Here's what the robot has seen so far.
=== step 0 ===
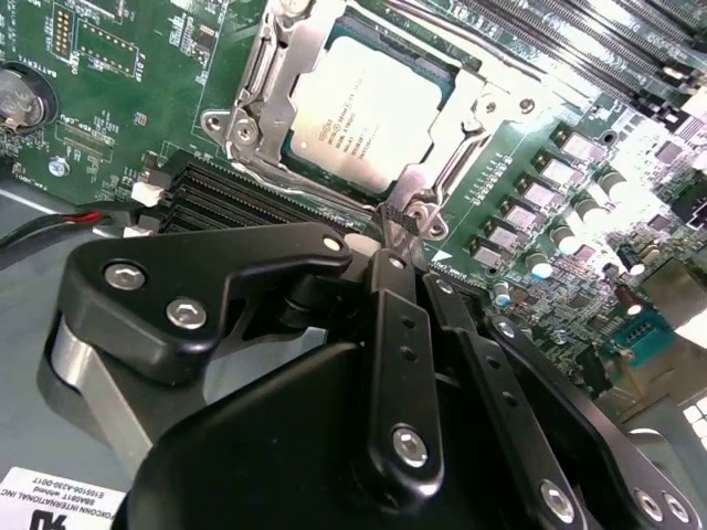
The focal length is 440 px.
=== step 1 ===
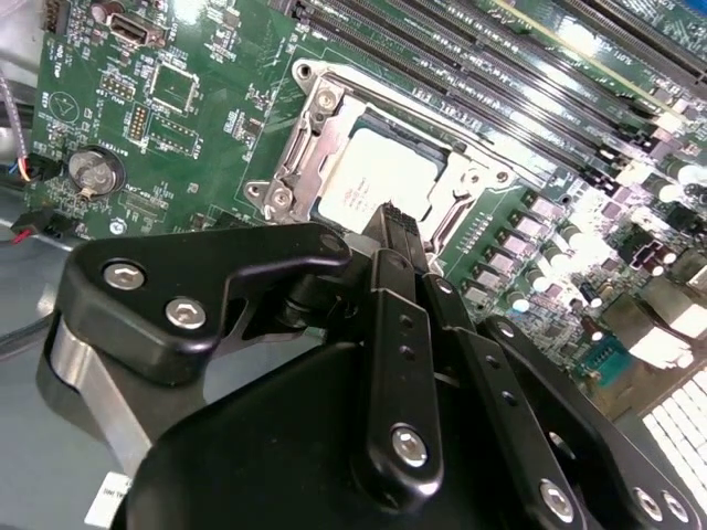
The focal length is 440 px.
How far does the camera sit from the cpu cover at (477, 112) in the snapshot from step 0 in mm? 142
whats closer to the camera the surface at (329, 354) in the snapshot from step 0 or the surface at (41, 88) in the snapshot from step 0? surface at (329, 354) in the snapshot from step 0
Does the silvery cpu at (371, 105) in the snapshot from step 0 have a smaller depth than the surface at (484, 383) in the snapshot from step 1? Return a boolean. false
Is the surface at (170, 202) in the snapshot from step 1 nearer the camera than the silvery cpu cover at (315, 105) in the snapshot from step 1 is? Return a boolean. false
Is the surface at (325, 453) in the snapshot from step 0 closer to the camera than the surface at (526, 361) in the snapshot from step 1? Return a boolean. true
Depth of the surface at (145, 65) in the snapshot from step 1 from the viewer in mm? 172
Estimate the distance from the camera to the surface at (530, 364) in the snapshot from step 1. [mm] 109
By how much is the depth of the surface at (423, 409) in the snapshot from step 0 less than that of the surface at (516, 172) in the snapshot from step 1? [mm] 116
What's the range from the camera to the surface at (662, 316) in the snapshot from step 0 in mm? 187
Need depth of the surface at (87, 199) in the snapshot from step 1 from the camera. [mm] 194
